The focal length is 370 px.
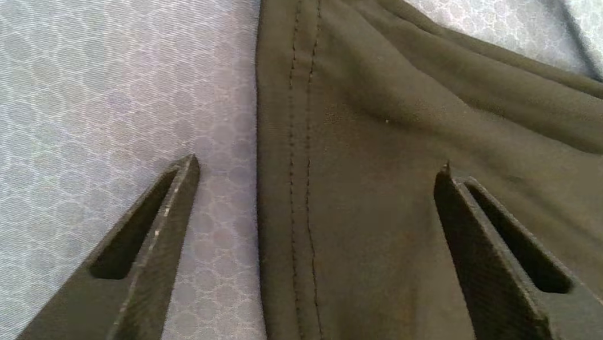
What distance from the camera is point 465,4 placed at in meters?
0.161

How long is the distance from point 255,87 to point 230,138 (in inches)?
0.74

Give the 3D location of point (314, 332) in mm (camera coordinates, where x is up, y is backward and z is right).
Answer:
(-53, -119, 4)

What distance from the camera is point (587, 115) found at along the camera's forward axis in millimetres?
168

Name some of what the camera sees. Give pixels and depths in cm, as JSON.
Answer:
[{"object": "sheet", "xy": [63, 90], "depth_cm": 10.0}, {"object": "stitched hem", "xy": [298, 146], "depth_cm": 12.2}]

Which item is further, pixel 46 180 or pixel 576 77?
pixel 576 77

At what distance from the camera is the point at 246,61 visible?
121 mm

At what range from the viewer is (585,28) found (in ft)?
0.607

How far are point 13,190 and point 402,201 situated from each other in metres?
0.118

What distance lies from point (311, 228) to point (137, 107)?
6.4cm

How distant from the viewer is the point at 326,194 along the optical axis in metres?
0.124

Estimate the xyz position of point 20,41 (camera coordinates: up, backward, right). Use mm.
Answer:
(34, -97, -75)

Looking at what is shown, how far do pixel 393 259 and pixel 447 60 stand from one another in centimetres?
8.1

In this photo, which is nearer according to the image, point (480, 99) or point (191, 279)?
point (191, 279)

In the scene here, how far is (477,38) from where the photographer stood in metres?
0.163

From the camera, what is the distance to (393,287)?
12.7 cm

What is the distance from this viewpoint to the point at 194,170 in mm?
110
